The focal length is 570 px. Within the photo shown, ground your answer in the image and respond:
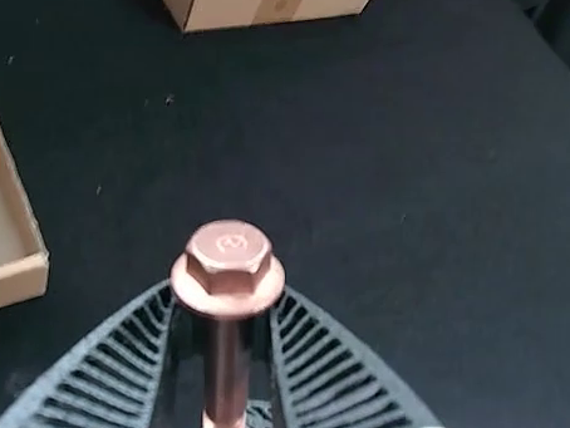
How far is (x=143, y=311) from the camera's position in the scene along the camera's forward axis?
4.34 inches

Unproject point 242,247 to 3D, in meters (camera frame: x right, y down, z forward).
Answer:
(-0.008, 0.007, 0.112)

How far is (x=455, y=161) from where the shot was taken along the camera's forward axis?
45.9 cm

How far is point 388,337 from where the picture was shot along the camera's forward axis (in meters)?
0.351

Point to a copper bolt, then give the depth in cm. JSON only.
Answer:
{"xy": [225, 359], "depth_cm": 11.7}

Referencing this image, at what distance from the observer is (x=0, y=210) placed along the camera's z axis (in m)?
0.313

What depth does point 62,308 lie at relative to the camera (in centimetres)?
29.8

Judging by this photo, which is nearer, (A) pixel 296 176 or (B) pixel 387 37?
(A) pixel 296 176

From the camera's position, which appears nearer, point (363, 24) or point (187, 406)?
point (187, 406)

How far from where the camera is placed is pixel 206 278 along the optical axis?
0.110 meters

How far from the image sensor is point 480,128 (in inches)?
19.41

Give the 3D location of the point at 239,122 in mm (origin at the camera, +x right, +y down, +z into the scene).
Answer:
(-33, -66, 404)

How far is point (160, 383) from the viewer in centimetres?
9.4

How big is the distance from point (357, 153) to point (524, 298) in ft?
0.516

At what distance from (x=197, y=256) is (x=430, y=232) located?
0.322m

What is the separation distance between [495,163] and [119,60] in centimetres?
30.8

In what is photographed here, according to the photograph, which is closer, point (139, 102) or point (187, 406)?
point (187, 406)

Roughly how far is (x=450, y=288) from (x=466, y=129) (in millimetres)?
163
